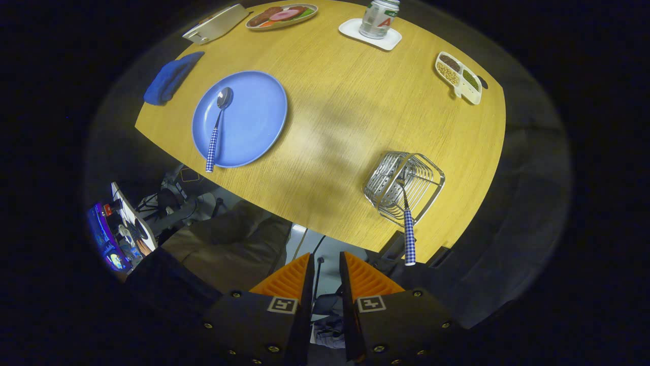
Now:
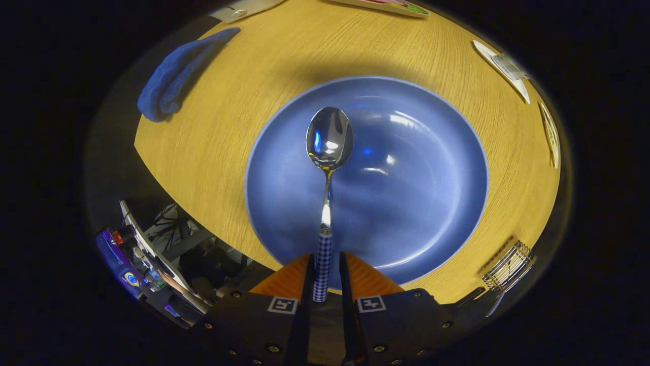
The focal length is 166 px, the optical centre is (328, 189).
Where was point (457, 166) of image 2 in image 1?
[274, 97]
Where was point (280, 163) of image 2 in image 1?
[207, 112]
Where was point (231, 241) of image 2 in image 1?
[185, 160]
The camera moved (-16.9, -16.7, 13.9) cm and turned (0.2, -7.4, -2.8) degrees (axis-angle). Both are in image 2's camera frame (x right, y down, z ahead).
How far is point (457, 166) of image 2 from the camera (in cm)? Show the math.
In image 1: (274, 97)
Lens distortion: too large to triangulate
Depth by eye ≈ 11.3 cm
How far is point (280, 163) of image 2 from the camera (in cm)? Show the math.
In image 1: (207, 112)
Lens distortion: too large to triangulate
Depth by eye ≈ 12.8 cm
